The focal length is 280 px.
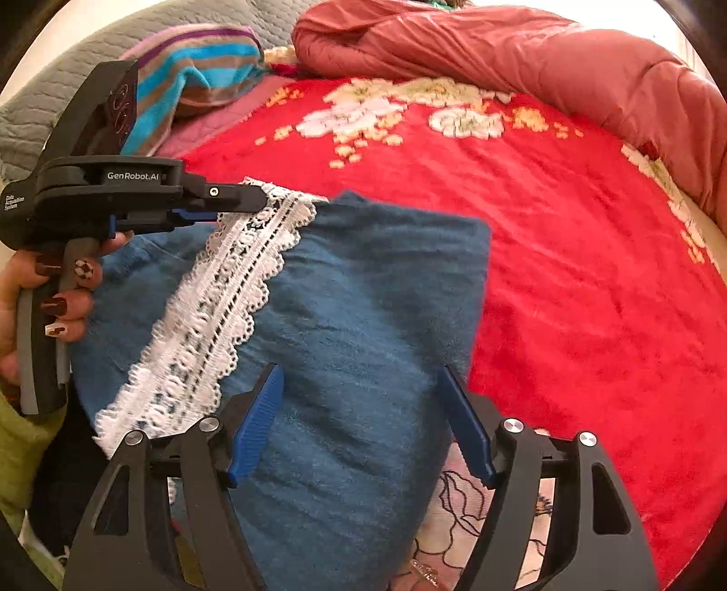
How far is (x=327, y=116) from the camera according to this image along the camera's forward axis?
37.0cm

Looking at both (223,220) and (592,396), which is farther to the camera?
(223,220)

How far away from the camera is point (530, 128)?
11.08 inches

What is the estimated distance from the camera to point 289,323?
138mm

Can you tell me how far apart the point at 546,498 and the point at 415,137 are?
1.131 feet

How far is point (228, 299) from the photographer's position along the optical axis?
144 mm

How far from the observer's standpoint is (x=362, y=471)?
96 millimetres

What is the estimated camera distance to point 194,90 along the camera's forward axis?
0.40 meters

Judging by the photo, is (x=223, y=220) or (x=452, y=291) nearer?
(x=452, y=291)

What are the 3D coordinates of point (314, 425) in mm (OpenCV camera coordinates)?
(-20, 55, 111)

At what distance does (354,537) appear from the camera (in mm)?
80

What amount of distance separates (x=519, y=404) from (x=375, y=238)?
0.12 metres

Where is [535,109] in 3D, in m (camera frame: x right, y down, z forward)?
(0.287, -0.312, 0.312)

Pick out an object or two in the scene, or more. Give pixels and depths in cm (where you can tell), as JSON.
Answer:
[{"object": "rolled dusty-red quilt", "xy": [545, 50]}, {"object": "red flowered bedspread", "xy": [568, 236], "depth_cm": 17.2}, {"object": "striped cloth", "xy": [200, 68]}, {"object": "grey pillow", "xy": [42, 101]}, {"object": "white lace hem", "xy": [227, 290]}]

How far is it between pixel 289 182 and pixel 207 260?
13.8 cm

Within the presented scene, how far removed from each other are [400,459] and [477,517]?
0.04m

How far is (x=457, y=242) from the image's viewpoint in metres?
0.14

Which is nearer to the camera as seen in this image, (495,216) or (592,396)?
(592,396)
